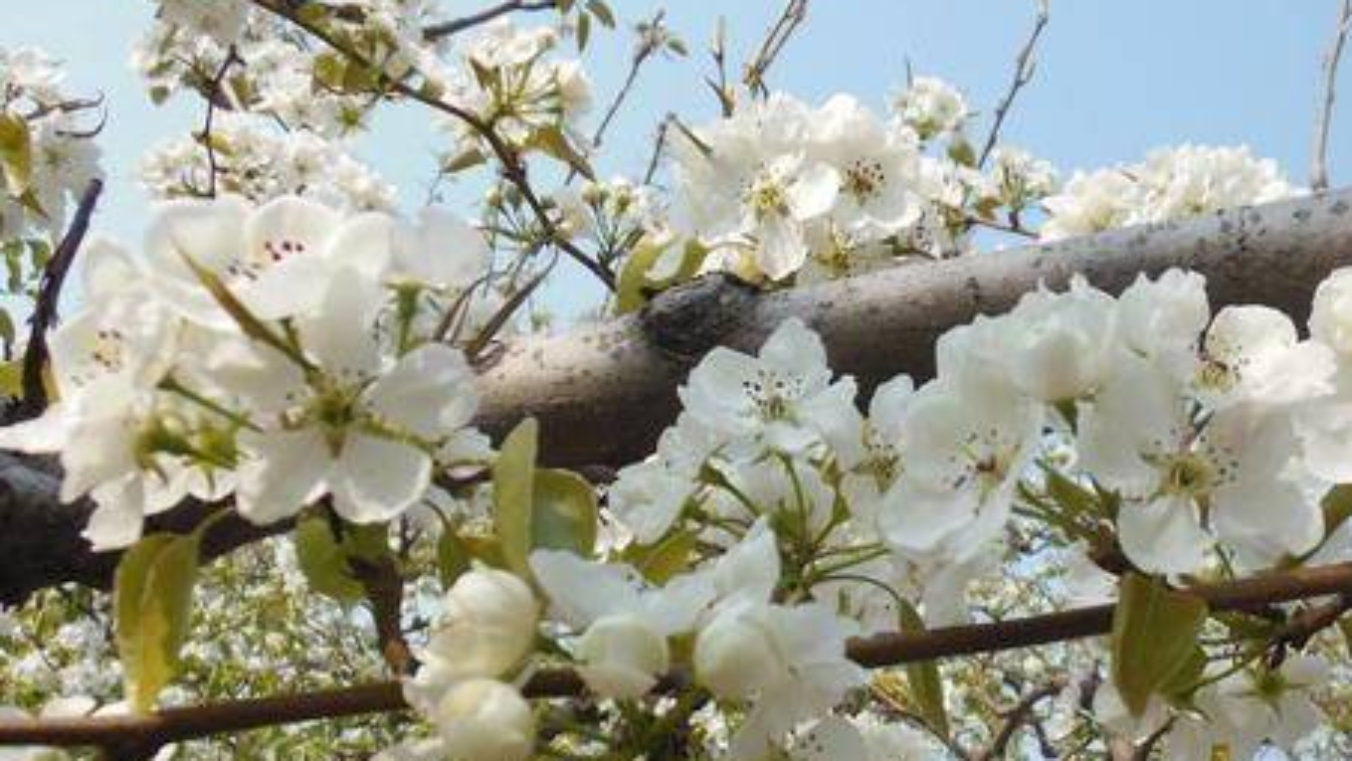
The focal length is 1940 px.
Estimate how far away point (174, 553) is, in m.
0.287
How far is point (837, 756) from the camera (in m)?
0.323
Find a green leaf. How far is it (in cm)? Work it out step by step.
Position in the image: (153, 610)
Edges: (138, 711), (165, 535)
Apparent span = sqrt((165 - 138)^2 + (711 - 535)^2) = 178 px
True span: about 2.6 cm
Distance from the camera = focal length * true span / apparent span = 1940 * 2.6 / 178 = 28.3 cm
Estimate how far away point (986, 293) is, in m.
0.433
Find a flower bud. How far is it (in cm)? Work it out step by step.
Position in the image: (484, 625)
Edges: (440, 669), (523, 583)
Apparent span = sqrt((523 - 440)^2 + (669 - 583)^2) = 120 px
True span: about 1.7 cm
Distance from the camera = focal length * true span / apparent span = 1940 * 1.7 / 120 = 27.5 cm
